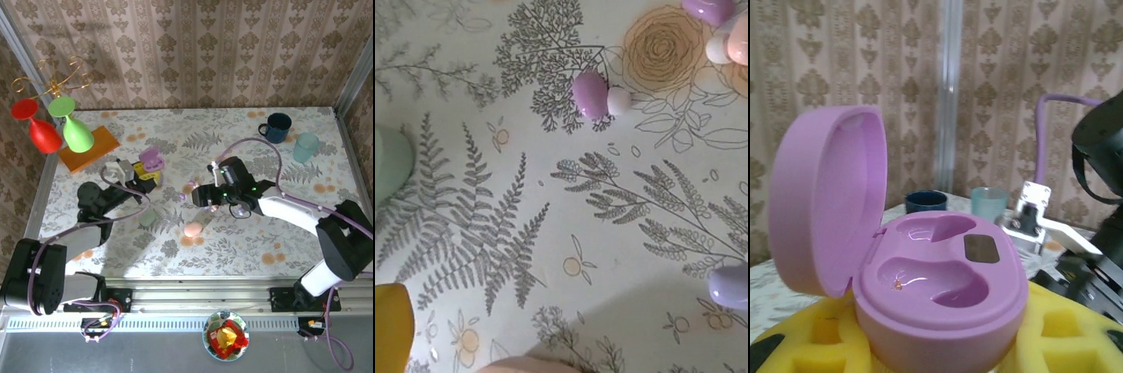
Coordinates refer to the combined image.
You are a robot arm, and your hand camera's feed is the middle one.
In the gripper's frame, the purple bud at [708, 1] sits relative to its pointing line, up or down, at four centimetres up.
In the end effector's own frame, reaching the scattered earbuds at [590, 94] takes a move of zero centimetres right, zero centimetres up and twelve centimetres forward.
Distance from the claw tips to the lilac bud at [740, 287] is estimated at eight centimetres.
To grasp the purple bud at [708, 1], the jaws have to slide right.
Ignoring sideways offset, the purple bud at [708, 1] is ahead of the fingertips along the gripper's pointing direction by eleven centimetres.
